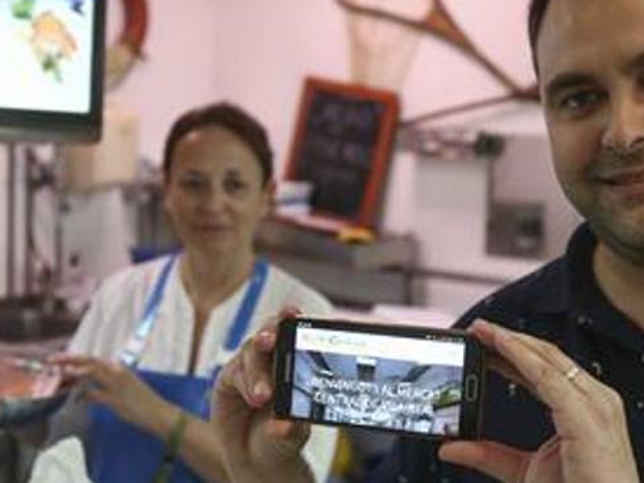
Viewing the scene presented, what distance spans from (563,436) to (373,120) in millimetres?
2847

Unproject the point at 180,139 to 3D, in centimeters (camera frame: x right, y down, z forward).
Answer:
(-27, -19, 187)

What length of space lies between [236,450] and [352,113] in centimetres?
268

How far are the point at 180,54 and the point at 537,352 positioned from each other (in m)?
3.45

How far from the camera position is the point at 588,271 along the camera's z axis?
1119 mm

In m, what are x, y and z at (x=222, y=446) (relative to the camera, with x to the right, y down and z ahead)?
(-0.11, 0.22, 1.07)

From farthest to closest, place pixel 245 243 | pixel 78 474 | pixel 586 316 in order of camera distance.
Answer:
pixel 245 243 > pixel 78 474 > pixel 586 316

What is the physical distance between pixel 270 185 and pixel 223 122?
0.17m

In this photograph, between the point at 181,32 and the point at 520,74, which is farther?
the point at 181,32

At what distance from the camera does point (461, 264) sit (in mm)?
3438

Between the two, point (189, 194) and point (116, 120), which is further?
point (116, 120)

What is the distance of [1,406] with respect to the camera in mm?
1390

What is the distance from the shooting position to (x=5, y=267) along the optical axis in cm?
361

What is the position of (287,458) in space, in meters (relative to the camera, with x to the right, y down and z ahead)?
(-0.04, 0.23, 1.04)

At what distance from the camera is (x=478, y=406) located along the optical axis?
2.85 ft

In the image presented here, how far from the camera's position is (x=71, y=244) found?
3758mm

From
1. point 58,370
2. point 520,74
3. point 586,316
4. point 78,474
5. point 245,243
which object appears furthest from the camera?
point 520,74

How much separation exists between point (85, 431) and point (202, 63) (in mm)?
2601

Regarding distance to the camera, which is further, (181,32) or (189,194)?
(181,32)

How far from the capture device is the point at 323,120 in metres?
3.71

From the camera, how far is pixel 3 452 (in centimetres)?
330

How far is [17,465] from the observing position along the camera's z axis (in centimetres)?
332

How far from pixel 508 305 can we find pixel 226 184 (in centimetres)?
77
